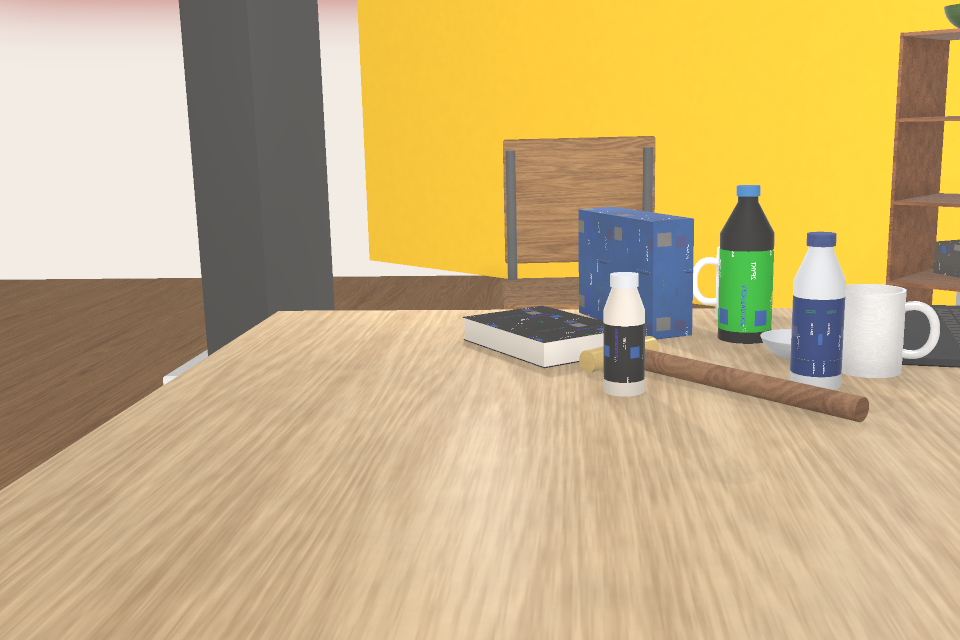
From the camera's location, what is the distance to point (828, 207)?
4.229 metres

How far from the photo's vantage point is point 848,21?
159.11 inches

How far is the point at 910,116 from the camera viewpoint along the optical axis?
2.655 meters

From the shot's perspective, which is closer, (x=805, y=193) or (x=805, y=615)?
(x=805, y=615)

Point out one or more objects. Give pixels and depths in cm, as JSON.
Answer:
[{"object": "hammer", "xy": [742, 382], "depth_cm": 103.8}, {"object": "mug", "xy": [880, 330], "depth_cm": 109.2}]

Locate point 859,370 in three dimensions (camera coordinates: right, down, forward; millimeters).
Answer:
(426, 57, 1108)

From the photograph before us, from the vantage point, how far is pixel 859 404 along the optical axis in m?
0.941

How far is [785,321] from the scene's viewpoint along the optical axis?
55.58 inches

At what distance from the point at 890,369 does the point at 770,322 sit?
211 mm

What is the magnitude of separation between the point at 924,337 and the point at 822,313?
28.0 centimetres

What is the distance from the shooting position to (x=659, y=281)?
130.4 cm

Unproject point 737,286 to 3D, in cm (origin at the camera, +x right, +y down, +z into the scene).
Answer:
(33.2, -4.3, 127.2)

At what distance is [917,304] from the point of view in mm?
1097

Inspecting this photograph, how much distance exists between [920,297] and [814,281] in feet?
6.697

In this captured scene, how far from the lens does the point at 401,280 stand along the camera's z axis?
18.740 feet

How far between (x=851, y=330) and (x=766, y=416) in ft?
0.675

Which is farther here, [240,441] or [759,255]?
[759,255]

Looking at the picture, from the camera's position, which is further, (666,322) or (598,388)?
(666,322)
